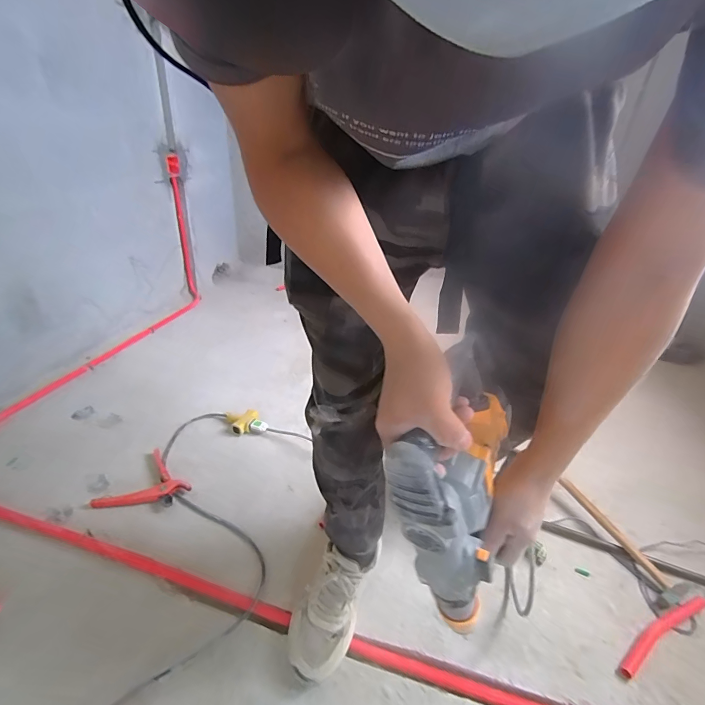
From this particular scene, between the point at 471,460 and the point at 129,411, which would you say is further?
the point at 129,411

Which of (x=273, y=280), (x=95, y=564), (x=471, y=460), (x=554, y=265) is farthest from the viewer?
(x=273, y=280)

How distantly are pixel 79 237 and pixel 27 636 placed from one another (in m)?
1.148

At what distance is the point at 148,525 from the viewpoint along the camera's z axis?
841 mm

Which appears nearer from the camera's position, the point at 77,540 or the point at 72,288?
the point at 77,540

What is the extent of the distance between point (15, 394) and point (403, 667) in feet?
4.488

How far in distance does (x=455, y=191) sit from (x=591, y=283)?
183mm

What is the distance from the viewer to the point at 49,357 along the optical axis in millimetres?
1289

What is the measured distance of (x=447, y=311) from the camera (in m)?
0.507

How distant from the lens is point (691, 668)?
67.3 cm

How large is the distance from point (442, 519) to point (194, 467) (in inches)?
32.53

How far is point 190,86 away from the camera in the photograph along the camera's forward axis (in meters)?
1.606

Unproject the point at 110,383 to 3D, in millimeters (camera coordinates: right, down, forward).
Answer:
(-814, 106, 1258)

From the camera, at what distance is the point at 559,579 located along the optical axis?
0.828 metres

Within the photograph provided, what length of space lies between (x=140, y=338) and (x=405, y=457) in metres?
1.524

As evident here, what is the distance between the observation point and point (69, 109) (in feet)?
3.827

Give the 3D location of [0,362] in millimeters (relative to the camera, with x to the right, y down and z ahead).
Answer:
(-1077, 32, 1144)

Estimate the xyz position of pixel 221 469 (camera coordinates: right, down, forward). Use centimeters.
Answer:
(-34.9, 31.0, 99.3)

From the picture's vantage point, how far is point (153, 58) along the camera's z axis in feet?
4.662

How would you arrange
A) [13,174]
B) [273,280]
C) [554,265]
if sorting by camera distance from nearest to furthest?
1. [554,265]
2. [13,174]
3. [273,280]

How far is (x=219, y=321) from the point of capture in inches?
68.22

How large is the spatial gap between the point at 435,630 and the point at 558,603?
0.288 m
